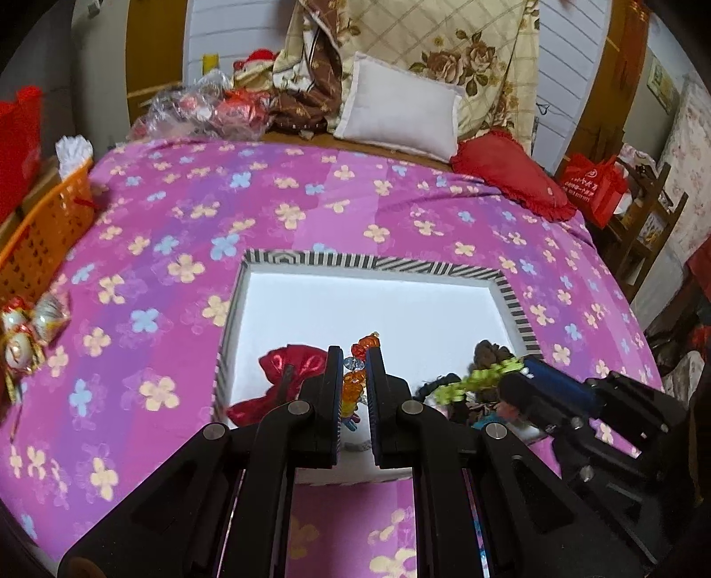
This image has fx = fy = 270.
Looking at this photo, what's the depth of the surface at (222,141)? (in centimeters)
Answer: about 58.3 cm
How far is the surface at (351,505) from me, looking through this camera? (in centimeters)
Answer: about 17.2 cm
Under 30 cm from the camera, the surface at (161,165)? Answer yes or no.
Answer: no
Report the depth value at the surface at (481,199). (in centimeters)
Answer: about 57.1 cm
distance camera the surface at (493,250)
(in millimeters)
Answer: about 436 mm
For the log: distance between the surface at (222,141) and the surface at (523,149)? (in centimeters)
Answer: about 106.1 cm
